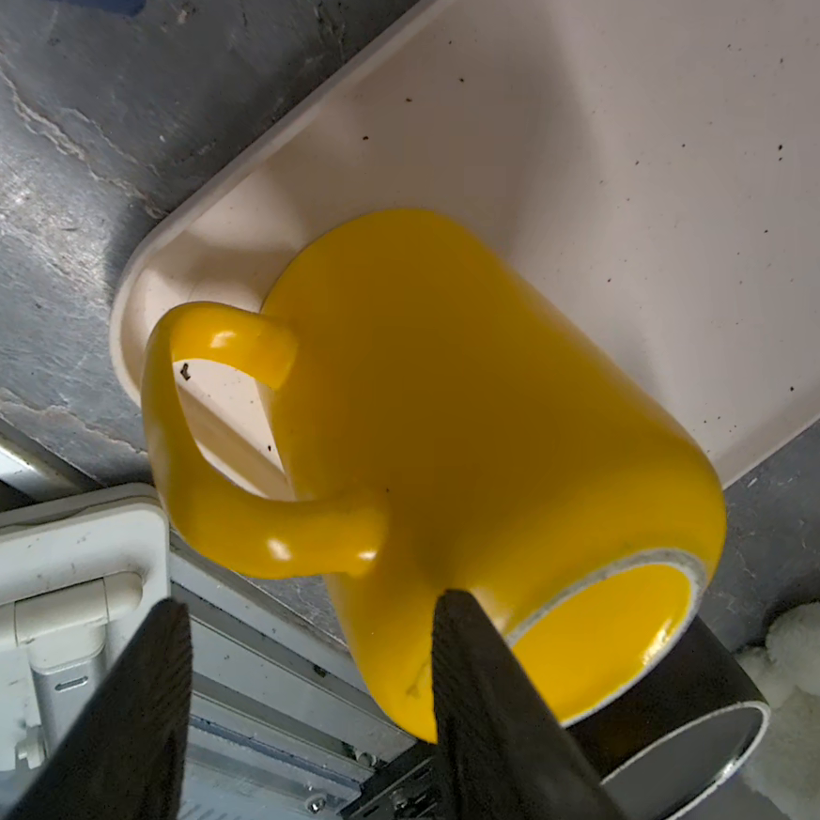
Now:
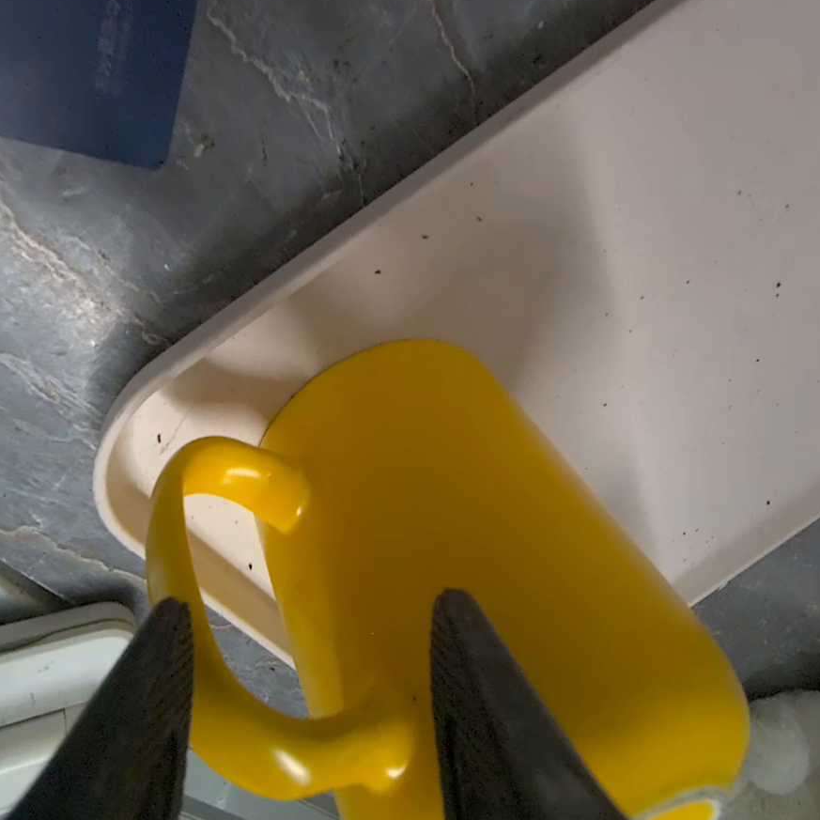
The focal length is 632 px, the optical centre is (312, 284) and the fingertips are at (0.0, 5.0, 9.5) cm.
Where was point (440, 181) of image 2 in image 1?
[407, 32]
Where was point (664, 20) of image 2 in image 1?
out of view
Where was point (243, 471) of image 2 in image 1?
[233, 334]
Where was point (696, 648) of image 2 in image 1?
[676, 431]
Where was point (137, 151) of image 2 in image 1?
out of view
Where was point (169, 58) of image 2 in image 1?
out of view
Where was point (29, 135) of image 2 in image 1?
out of view
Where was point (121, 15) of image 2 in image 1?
out of view
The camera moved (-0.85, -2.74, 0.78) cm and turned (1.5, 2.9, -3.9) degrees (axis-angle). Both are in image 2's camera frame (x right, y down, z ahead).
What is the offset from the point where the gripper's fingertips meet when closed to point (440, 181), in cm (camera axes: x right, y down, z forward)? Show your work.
Same point in image 1: (407, 32)
Lens distortion: small, but non-square pixels can throw off triangulation
Depth ≈ 13.8 cm
Right of the camera = (x - centre x) · depth / focal length = (440 - 312) · 13.8 / 632 = 2.8 cm
Down from the camera = (y - centre y) · depth / focal length = (181 - 284) · 13.8 / 632 = -2.2 cm
From the fingertips = (right, down, depth) - fingertips = (2.8, -2.2, 13.8) - (0.0, 5.0, 9.5) = (2.8, -7.2, 4.3) cm
Between the fingers? no
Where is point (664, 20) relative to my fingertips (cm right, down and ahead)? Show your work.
Same point in image 1: out of view, so can't triangulate
Depth ≈ 14.1 cm
Right of the camera ≈ 7.9 cm
Down from the camera ≈ -5.5 cm
From the fingertips = (right, down, depth) - fingertips = (7.9, -5.5, 14.1) - (0.0, 5.0, 9.5) = (7.9, -10.5, 4.6) cm
Between the fingers? no
